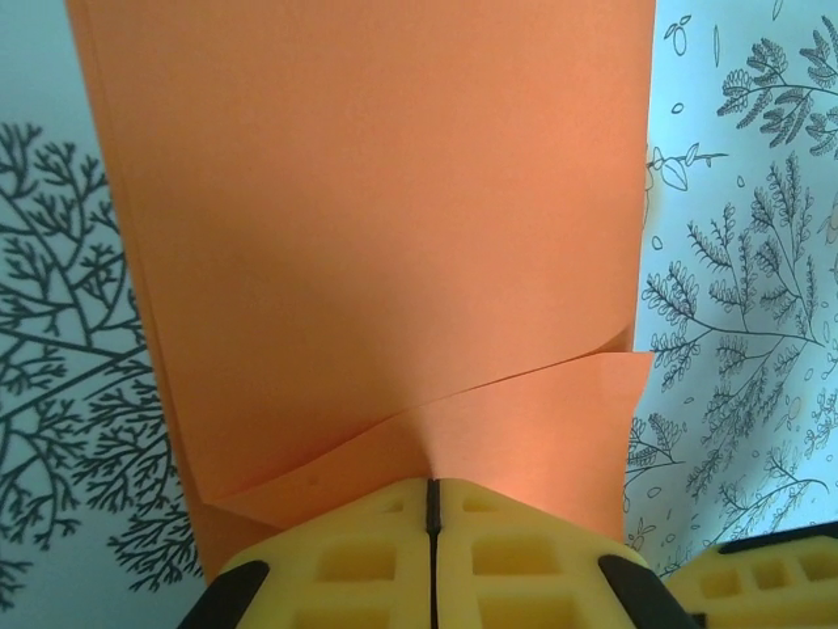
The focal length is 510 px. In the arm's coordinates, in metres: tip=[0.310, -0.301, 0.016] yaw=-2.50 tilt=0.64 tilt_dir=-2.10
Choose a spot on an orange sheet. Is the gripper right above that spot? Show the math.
Orange sheet: at (380, 197)
Where the gripper would land: (427, 497)
Error right in the picture ≈ -0.009 m
Error up in the picture ≈ 0.054 m
Picture right, in the arm's axes = (cos(yaw), sin(yaw)) = (cos(-2.50), sin(-2.50)) = (-0.801, -0.598)
Picture up, in the arm's axes = (-sin(yaw), cos(yaw)) = (0.598, -0.801)
Move = error right · picture right + error up · picture up = -0.009 · (-0.801, -0.598) + 0.054 · (0.598, -0.801) = (0.040, -0.038) m
Target = tip + move = (0.310, -0.301) + (0.040, -0.038) = (0.350, -0.339) m
Length of the move = √(0.040² + (-0.038)²) = 0.055 m
Lined up (within 0.02 m)? 0.055 ≥ 0.02, so no
